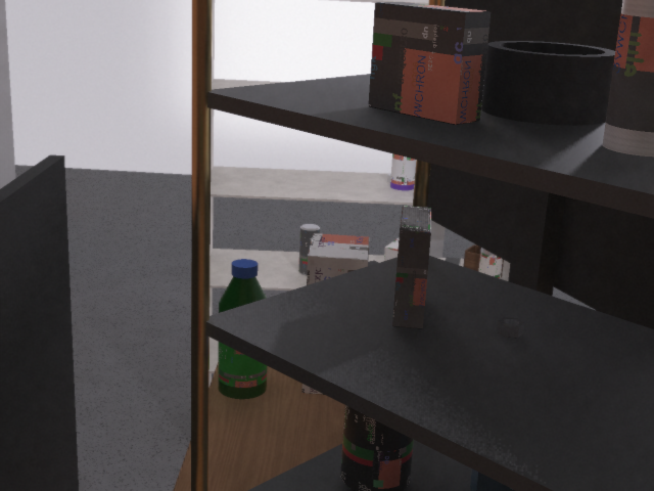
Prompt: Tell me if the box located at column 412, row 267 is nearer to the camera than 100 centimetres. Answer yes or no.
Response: yes

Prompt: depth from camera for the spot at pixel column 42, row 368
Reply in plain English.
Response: From the viewpoint of this photo, the spot at pixel column 42, row 368 is 121.9 centimetres away.

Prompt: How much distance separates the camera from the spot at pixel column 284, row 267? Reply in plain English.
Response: The range from the camera to the spot at pixel column 284, row 267 is 258.8 centimetres.

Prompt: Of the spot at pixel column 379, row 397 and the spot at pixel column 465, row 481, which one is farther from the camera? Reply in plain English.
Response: Out of the spot at pixel column 465, row 481 and the spot at pixel column 379, row 397, the one further from the camera is the spot at pixel column 465, row 481.

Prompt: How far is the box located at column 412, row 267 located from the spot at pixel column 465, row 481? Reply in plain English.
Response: The real-world distance between the box located at column 412, row 267 and the spot at pixel column 465, row 481 is approximately 26.9 centimetres.

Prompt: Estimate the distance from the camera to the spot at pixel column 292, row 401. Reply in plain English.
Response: The spot at pixel column 292, row 401 appears at a camera distance of 108.2 centimetres.

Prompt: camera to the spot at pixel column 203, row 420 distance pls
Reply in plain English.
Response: The camera is separated from the spot at pixel column 203, row 420 by 80.7 centimetres.

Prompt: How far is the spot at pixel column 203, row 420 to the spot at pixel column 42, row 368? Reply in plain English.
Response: In the real scene, the spot at pixel column 203, row 420 and the spot at pixel column 42, row 368 are separated by 49.1 centimetres, point to point.

